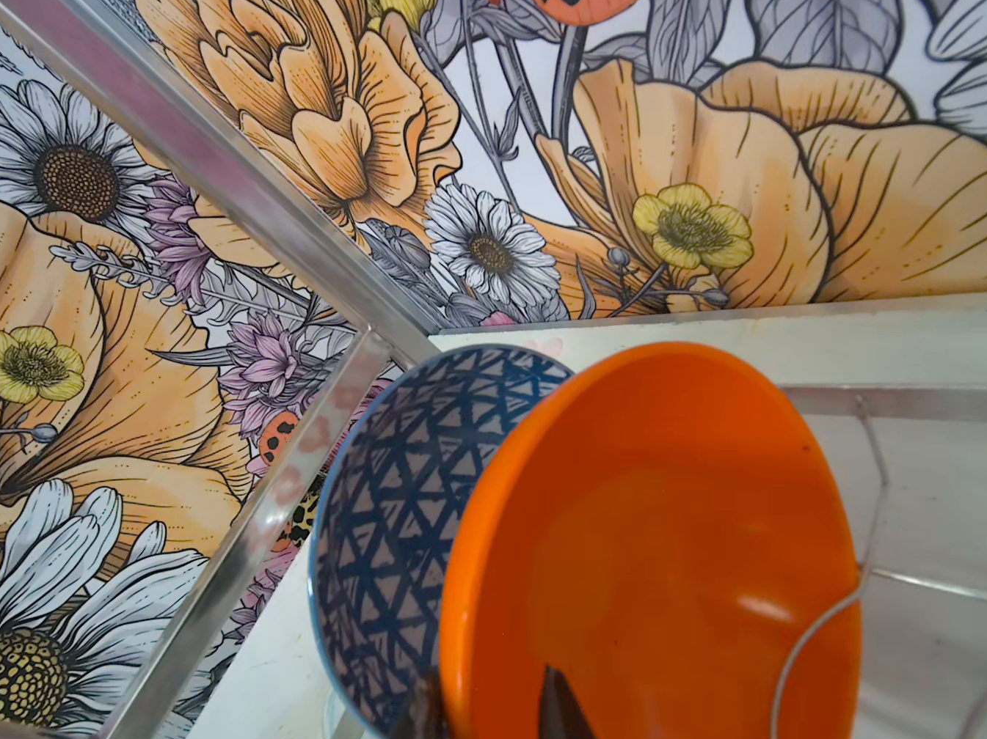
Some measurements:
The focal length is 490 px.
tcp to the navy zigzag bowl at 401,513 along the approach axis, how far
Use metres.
Around 0.047 m.
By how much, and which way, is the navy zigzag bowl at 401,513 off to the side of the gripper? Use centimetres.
2.2 cm left.
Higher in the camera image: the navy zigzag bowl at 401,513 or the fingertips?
The navy zigzag bowl at 401,513.
